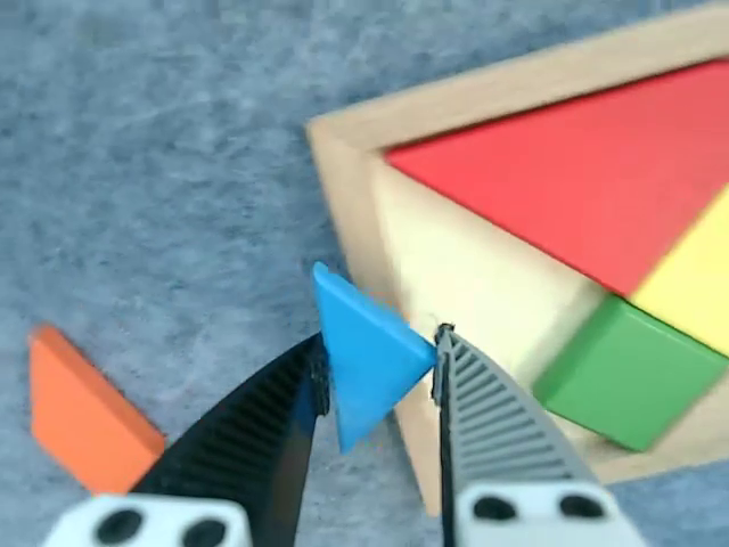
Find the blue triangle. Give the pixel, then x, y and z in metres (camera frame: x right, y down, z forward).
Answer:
(359, 326), at (-0.001, 0.012, 0.119)

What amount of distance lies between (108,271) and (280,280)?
45 millimetres

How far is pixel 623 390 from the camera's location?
0.13 meters

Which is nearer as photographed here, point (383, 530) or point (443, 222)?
point (443, 222)

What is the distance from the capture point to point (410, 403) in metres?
0.14

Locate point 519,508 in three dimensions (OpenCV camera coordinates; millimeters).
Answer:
(22, 33, 74)

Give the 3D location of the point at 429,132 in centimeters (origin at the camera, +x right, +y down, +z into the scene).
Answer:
(1.4, -3.1, 11.1)

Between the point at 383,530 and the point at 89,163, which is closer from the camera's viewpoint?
the point at 89,163

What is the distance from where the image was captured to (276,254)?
13.2 centimetres

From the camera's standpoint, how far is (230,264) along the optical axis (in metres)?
0.13

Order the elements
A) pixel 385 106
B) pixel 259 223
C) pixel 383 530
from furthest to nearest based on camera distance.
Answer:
pixel 383 530 > pixel 259 223 > pixel 385 106

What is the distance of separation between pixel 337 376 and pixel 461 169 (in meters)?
0.06

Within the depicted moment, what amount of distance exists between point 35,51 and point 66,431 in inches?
3.91

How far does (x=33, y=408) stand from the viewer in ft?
0.47

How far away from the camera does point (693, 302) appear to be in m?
0.12

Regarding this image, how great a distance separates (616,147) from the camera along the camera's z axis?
4.33 inches

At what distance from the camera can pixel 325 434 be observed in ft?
0.51

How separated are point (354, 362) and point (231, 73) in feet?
0.24
